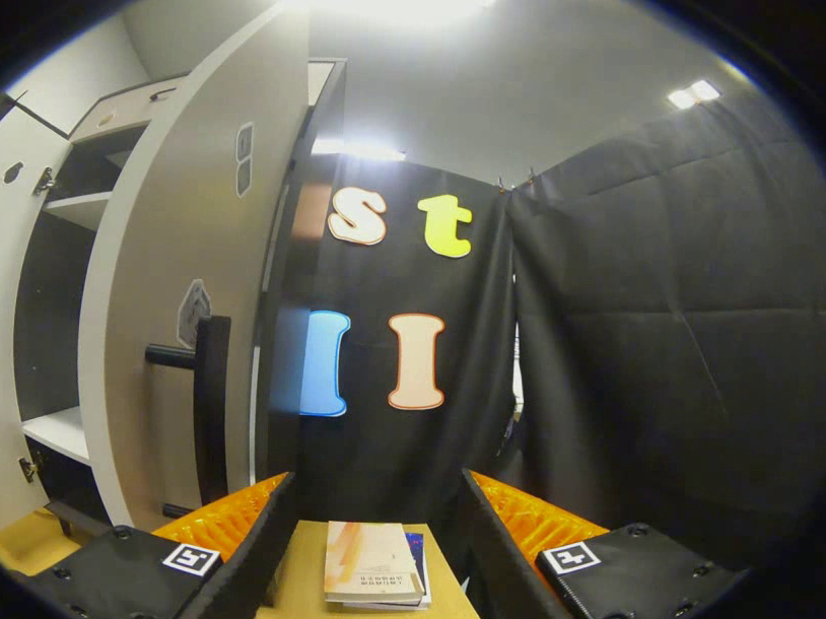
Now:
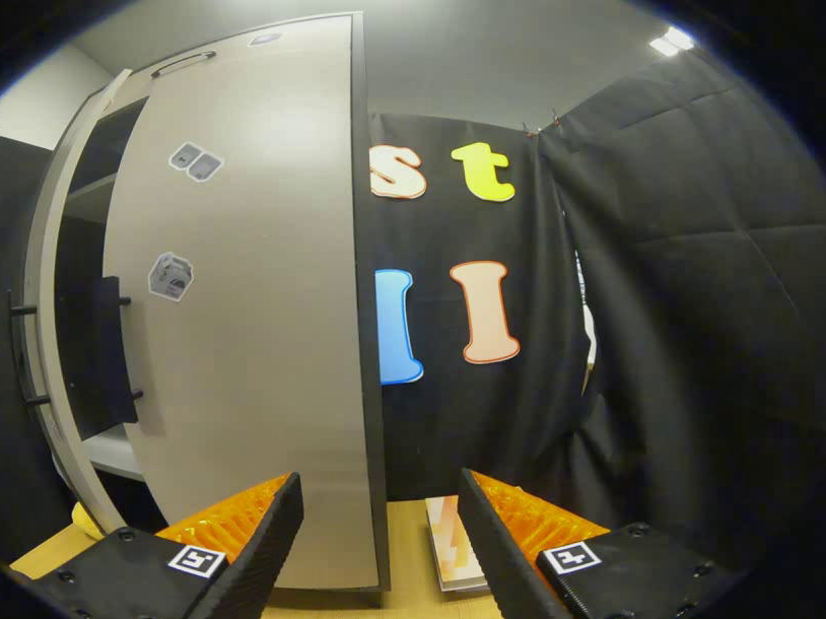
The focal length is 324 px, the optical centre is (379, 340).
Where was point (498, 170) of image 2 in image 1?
[460, 226]
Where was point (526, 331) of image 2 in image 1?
[454, 385]
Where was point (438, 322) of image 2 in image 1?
[369, 366]
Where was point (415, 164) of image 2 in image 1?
[380, 211]
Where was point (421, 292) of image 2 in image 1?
[357, 337]
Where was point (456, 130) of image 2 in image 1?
[430, 179]
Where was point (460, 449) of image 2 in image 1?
[374, 482]
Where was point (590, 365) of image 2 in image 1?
[512, 424]
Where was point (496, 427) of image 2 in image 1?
[411, 469]
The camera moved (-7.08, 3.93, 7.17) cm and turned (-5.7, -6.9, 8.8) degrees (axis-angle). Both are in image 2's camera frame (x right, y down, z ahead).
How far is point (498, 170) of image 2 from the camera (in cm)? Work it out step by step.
Same point in image 1: (460, 226)
Lens distortion: too large to triangulate
Depth: about 91.3 cm
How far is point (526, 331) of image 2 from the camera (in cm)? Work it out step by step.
Same point in image 1: (454, 385)
Lens distortion: too large to triangulate
Depth: about 88.9 cm
